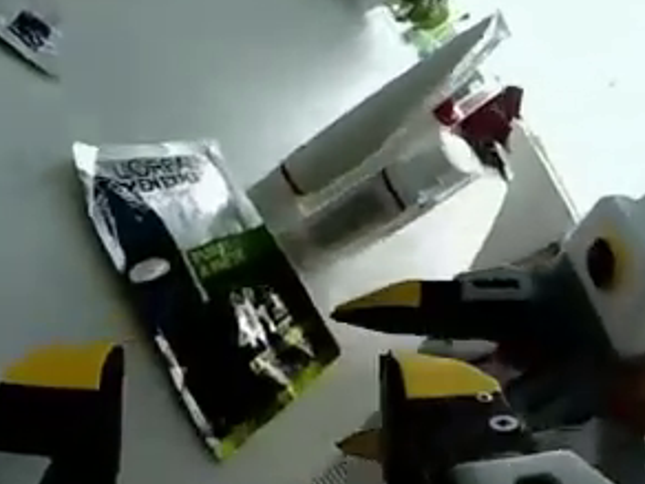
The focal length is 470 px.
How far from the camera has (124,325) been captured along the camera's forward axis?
0.185 meters

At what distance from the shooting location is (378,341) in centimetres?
34.5

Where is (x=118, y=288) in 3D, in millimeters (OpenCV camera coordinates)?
(-88, 23, 190)

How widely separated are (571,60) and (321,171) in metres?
2.381

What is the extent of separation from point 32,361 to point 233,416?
128 millimetres

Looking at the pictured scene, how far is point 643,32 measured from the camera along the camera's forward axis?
1.844 m

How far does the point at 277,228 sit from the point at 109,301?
141mm

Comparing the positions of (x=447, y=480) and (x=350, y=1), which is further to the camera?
(x=350, y=1)

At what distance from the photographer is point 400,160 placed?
26.1 cm

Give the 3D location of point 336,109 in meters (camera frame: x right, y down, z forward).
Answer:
(0.018, -0.148, 0.513)

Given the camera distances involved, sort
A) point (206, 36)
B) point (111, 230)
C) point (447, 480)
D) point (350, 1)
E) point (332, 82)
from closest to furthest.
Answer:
1. point (447, 480)
2. point (111, 230)
3. point (206, 36)
4. point (332, 82)
5. point (350, 1)

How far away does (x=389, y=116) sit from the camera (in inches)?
9.73

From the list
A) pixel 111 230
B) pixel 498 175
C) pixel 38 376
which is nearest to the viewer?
pixel 38 376

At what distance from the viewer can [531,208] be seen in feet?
7.385

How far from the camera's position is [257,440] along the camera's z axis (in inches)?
8.38

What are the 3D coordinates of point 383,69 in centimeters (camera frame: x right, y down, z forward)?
(12.0, -31.6, 82.7)

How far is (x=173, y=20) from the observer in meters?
0.327

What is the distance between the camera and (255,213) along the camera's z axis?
0.293 metres

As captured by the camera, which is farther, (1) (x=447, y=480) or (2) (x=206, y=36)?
(2) (x=206, y=36)

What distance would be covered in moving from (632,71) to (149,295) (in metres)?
2.578

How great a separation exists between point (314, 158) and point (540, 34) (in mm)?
2386

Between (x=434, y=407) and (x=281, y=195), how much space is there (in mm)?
216

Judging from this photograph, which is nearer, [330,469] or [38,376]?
[38,376]
